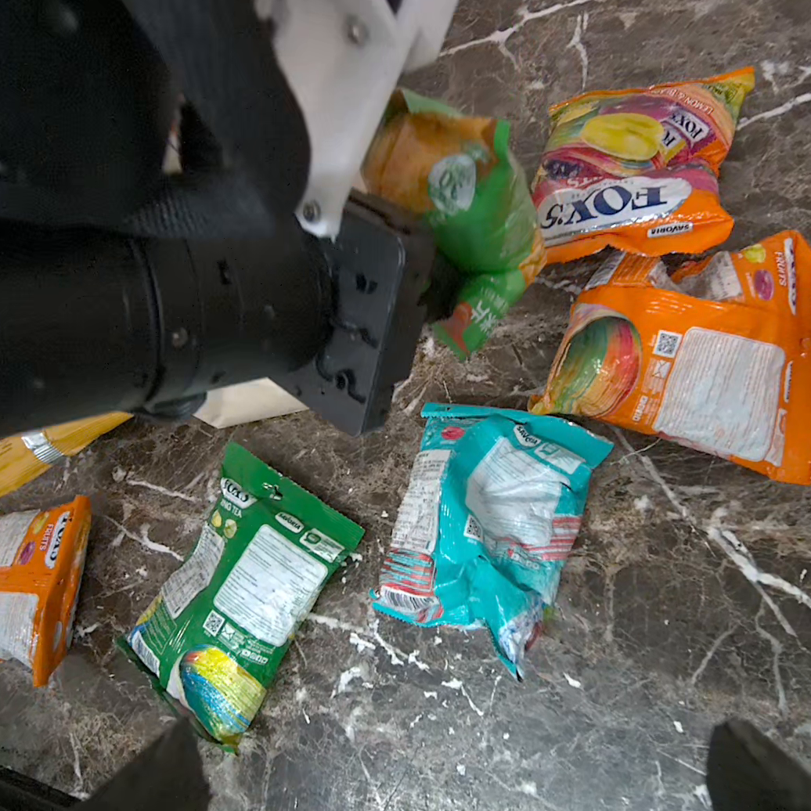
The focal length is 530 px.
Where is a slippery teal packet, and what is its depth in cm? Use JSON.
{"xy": [498, 484], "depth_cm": 30.5}
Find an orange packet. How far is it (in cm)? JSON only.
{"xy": [691, 361], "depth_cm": 27.5}
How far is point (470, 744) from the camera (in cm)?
31.2
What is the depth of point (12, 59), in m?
0.069
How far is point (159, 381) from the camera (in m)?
0.131
